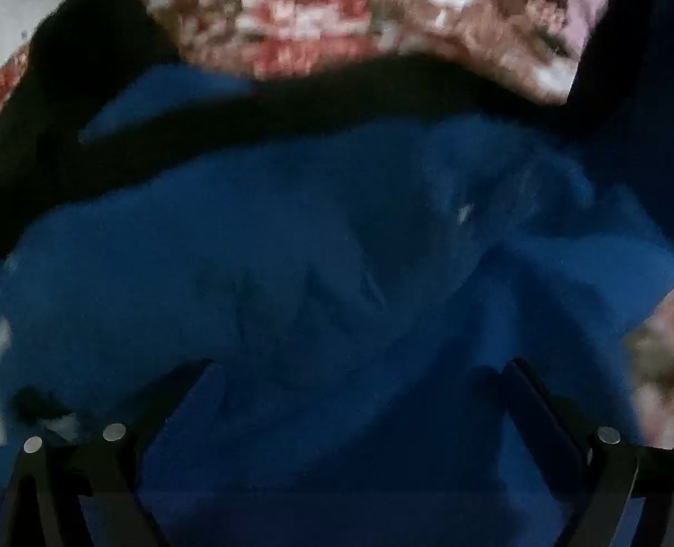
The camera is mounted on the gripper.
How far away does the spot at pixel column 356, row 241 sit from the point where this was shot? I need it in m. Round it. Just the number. 0.13
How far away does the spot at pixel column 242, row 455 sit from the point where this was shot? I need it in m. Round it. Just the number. 0.10
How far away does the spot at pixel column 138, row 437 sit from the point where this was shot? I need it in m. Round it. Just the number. 0.07
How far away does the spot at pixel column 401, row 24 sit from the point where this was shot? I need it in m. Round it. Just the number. 0.35
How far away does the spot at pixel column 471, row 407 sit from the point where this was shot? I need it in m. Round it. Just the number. 0.11
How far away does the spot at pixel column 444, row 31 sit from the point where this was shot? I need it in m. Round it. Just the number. 0.35
